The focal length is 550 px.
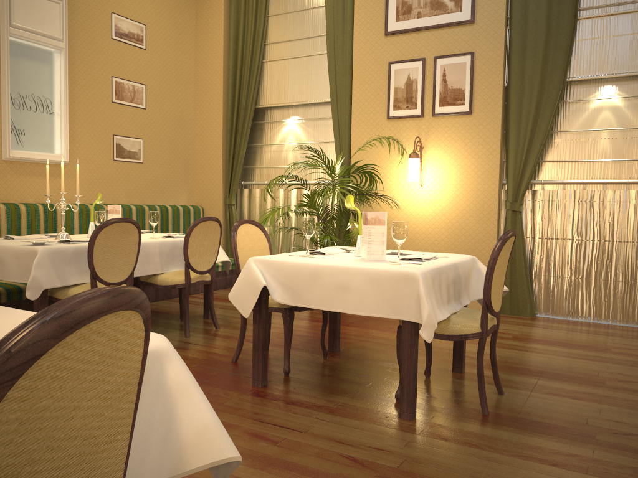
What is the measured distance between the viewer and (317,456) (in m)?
2.34

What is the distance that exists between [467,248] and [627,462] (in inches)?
136

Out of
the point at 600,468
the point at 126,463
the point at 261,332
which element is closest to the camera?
the point at 126,463

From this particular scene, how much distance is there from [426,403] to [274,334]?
5.84 ft

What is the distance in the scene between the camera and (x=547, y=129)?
5.25 m

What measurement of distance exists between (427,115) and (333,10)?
1718mm

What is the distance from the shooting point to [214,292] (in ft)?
21.4

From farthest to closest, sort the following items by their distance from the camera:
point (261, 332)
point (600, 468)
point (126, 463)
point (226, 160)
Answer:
1. point (226, 160)
2. point (261, 332)
3. point (600, 468)
4. point (126, 463)

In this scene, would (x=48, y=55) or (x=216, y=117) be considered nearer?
(x=48, y=55)

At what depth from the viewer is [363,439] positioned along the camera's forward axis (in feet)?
8.27

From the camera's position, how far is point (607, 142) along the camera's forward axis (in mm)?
5204

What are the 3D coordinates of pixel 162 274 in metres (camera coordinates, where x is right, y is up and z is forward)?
(-1.26, -0.28, 4.45)

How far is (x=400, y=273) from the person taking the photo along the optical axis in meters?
2.69

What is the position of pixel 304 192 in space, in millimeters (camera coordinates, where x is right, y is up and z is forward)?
(-173, 574, 6829)

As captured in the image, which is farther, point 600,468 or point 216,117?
point 216,117

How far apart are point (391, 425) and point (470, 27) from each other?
14.3ft

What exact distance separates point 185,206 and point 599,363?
508cm

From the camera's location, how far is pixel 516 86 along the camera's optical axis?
17.7 ft

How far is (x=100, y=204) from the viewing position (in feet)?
19.8

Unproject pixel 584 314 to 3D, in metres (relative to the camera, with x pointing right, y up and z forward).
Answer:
(2.56, -0.73, 5.31)

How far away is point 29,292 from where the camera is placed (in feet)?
11.3

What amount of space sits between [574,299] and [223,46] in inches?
202

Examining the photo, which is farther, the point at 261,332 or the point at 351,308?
the point at 261,332
